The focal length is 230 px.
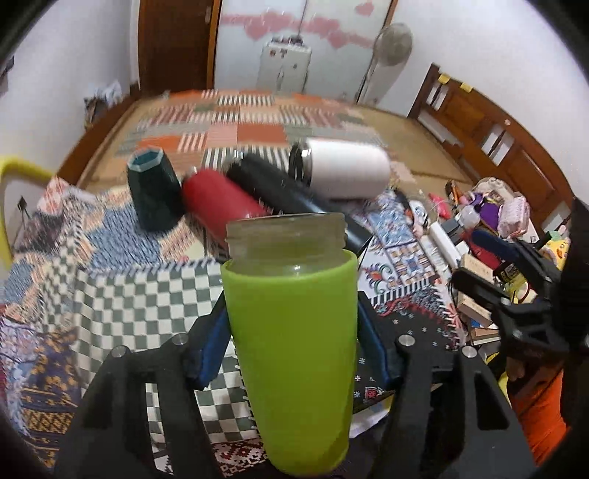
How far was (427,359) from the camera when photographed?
0.197 feet

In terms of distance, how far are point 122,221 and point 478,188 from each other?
52.04 inches

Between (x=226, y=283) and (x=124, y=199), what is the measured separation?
31.6cm

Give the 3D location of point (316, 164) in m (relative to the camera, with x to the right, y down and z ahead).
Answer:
(0.027, -0.091, 0.273)

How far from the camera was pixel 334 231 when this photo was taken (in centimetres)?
8.5

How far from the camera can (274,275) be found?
75mm

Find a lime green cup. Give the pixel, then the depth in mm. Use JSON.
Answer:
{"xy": [291, 354], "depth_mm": 76}

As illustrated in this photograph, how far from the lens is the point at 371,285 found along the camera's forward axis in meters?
0.264

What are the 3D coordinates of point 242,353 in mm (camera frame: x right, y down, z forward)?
(-22, 50, 87)

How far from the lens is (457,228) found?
57.5 centimetres

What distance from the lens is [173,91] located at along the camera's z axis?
6.369 feet

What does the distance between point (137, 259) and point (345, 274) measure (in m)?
0.256

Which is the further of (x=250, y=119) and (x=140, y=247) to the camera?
(x=250, y=119)

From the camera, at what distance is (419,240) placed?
32.9cm

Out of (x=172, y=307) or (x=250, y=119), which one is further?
(x=250, y=119)

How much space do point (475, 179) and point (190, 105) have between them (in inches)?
64.06

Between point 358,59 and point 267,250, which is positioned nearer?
point 267,250

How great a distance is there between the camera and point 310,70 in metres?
1.673
